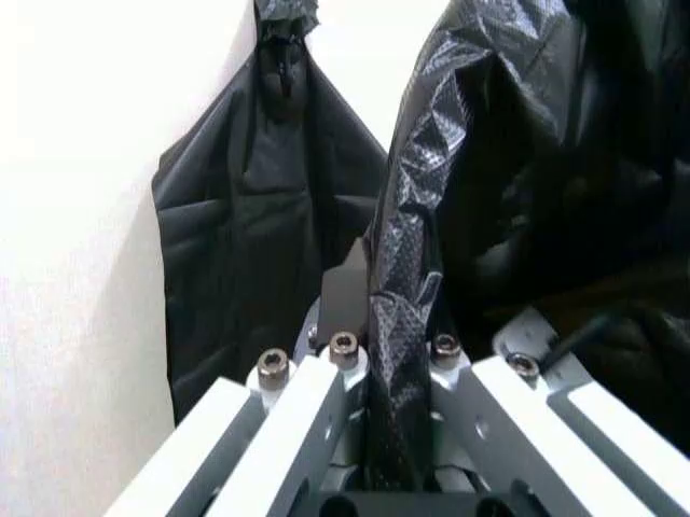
In camera coordinates, the spot at pixel column 116, row 279 has a depth of 351 mm.
The spot at pixel column 18, row 39 sits 296 mm from the camera.
Relative to the camera, the spot at pixel column 372, row 47 sits at a depth of 448 mm.
The spot at pixel column 345, row 242 is at a depth of 409 mm.
The distance of the spot at pixel column 156, row 299 from the spot at pixel column 345, row 242 is about 211 mm.
